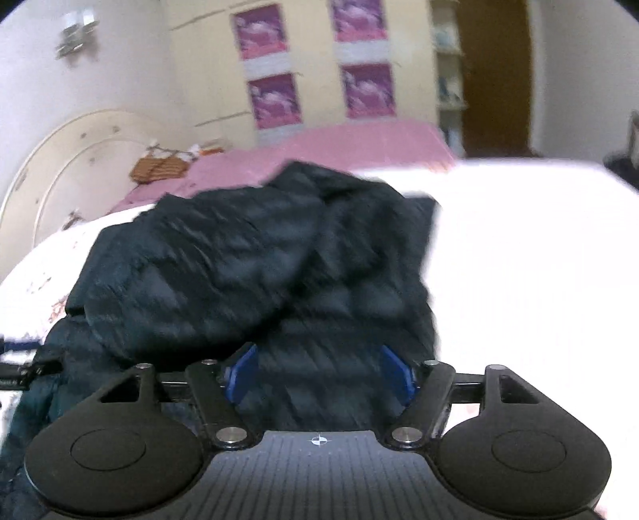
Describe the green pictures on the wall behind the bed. The pictures on the wall are purple, not green, and show pale shapes.
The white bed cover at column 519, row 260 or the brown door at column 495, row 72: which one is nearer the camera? The white bed cover
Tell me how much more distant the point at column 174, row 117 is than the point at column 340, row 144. 0.38 metres
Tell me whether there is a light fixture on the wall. Yes, at the upper left
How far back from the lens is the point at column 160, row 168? 1.60 metres
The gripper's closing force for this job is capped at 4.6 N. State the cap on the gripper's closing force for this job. 4.6 N
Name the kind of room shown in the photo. A bedroom
